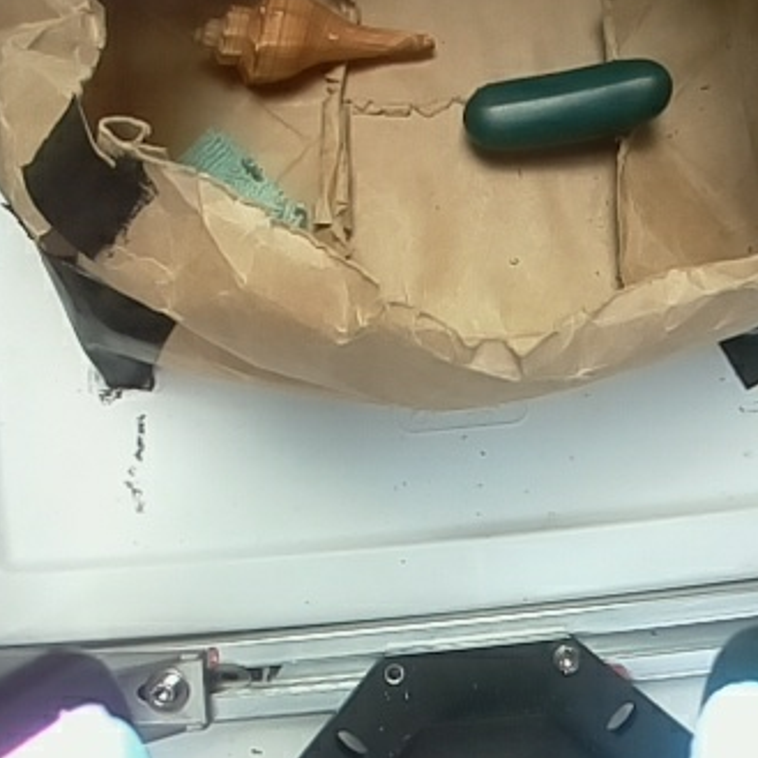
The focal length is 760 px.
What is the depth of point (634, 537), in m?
0.276
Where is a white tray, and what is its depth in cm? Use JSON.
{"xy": [455, 510], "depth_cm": 27.9}
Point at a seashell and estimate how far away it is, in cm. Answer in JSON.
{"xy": [307, 42], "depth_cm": 26.8}
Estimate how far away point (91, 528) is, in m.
0.283
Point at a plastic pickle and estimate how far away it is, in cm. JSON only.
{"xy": [567, 104], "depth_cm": 26.6}
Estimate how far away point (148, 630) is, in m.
0.280
